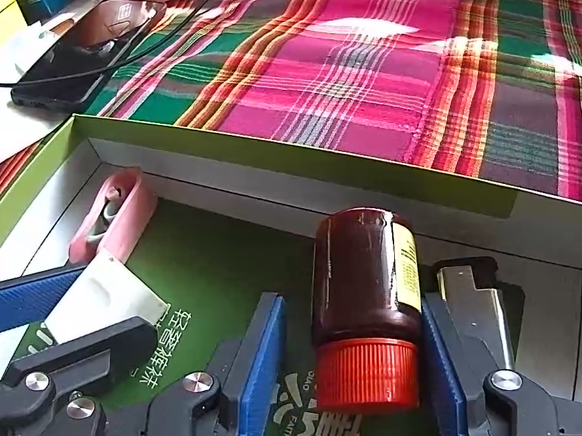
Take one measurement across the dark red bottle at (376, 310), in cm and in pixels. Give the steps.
Actual size ~ 2.8 cm
Edges: (313, 310), (419, 310)
Size in the image = 419 - 313 = 106 px
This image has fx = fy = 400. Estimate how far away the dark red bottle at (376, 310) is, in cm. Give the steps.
Distance = focal length * actual size / size in the image = 400 * 2.8 / 106 = 10.6 cm
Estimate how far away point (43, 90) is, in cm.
21.9
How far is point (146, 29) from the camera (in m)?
0.292
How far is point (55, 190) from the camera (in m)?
0.164
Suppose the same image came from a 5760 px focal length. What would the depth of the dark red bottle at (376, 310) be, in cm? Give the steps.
Distance = focal length * actual size / size in the image = 5760 * 2.8 / 106 = 152.2 cm
